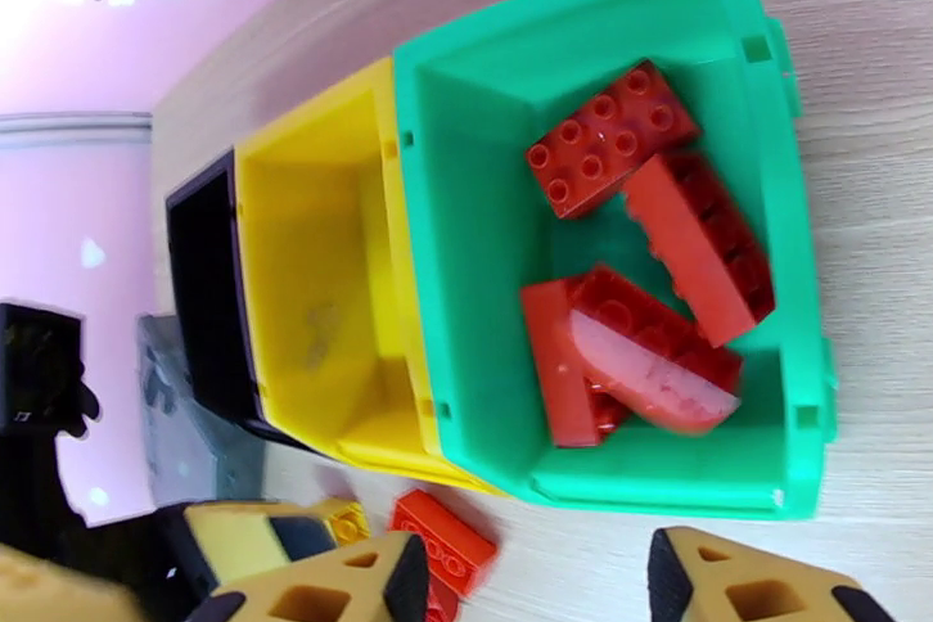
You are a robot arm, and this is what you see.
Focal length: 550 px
> Is the fingertip distance to the green open plastic bin at <468, 167> shorter than 8.4 inches? (yes/no)
Yes
> Distance between end-effector fingertips and the black plastic bin at <204, 269> (inches)? A rough figure will do. Say it as you would aloud.
Thirteen inches
> hmm, the yellow plastic bin at <319, 269>... left of my hand or right?
Left
